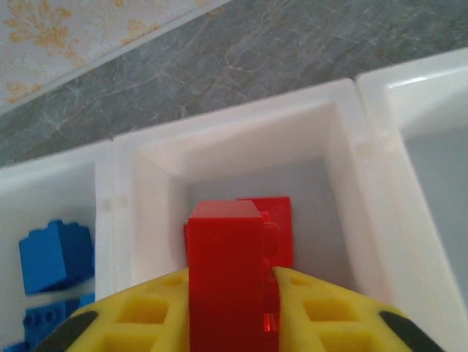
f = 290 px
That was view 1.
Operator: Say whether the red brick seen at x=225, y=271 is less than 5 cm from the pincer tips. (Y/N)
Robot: Y
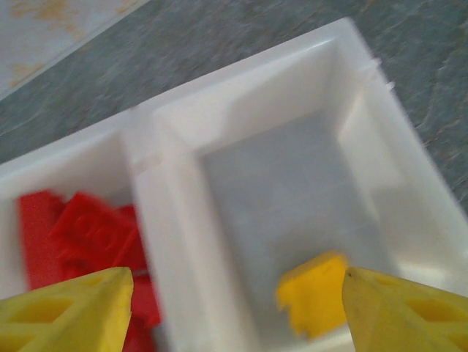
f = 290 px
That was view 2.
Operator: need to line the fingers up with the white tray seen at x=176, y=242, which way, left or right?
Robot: left
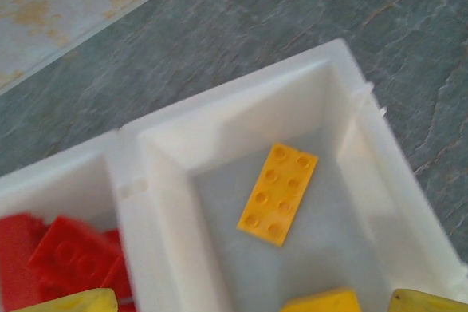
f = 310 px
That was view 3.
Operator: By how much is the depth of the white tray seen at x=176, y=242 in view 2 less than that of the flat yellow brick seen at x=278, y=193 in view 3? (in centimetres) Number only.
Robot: 7.4
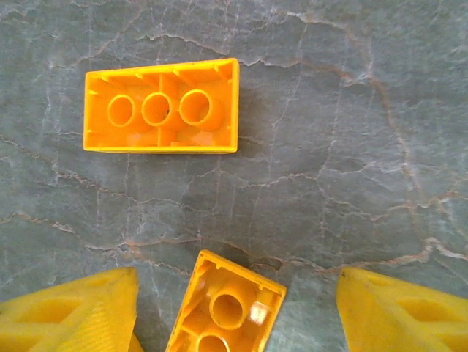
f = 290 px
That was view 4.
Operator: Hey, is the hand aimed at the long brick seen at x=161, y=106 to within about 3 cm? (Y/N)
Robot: N
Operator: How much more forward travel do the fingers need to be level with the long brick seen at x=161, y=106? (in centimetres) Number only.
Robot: 4.3
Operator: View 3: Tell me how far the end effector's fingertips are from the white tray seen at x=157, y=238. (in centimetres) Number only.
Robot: 6.5
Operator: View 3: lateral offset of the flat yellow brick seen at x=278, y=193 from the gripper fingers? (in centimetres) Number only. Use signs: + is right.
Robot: 1.7
